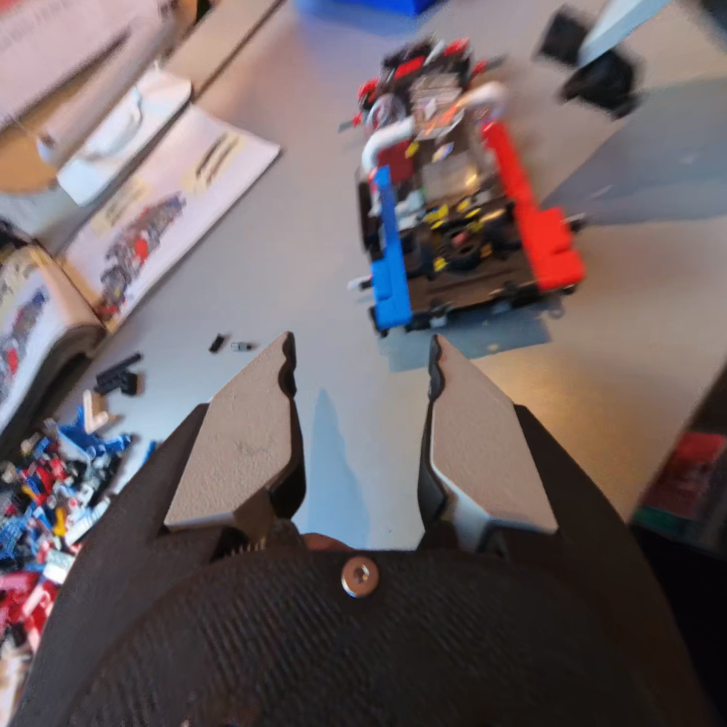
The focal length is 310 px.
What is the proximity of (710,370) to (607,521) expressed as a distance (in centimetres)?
13.7

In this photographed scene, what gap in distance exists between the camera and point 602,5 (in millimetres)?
233

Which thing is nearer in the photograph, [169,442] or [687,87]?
[169,442]

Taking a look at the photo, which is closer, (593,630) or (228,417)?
(593,630)

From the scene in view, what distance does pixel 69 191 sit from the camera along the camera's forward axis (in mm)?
436

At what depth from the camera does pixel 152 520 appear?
6.1 centimetres

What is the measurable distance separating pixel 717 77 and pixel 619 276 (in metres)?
0.148

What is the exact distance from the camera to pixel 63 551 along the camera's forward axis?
0.712 feet

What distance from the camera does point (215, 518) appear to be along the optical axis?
2.44 inches

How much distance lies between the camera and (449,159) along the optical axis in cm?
17.5

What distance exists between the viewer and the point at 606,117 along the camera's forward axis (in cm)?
19.9

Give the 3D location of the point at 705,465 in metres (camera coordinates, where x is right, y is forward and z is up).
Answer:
(0.186, 0.165, -0.056)

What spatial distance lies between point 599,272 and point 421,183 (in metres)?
0.112

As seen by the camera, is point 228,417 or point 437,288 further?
point 437,288

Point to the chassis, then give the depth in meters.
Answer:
(460, 197), 0.167 meters

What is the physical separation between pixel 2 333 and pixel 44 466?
0.566ft

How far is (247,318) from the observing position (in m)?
0.245

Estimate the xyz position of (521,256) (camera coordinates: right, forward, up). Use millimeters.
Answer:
(78, 150, 53)
